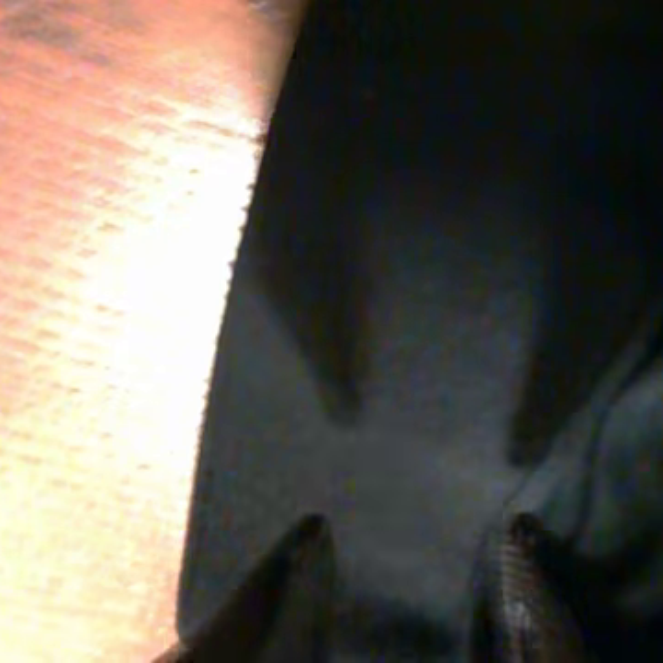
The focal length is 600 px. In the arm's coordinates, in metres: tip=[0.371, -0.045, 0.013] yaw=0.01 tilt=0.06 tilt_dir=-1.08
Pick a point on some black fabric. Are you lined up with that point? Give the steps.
Black fabric: pixel (617, 304)
Where the gripper would land: (411, 464)
Offset right in the image ≈ 0.031 m
Offset up in the image ≈ 0.035 m
Image right, in the arm's axes = (cos(yaw), sin(yaw)) = (cos(0.01), sin(0.01)) = (1.000, 0.010)
Image up, in the arm's axes = (-sin(yaw), cos(yaw)) = (-0.010, 1.000)
Move = offset right × image right + offset up × image up = 0.031 × (1.000, 0.010) + 0.035 × (-0.010, 1.000) = (0.031, 0.035) m
Goal = tip + move = (0.371, -0.045) + (0.031, 0.035) = (0.402, -0.010) m
Length of the move = √(0.031² + 0.035²) = 0.047 m
Lined up (within 0.02 m)? 0.047 ≥ 0.02, so no
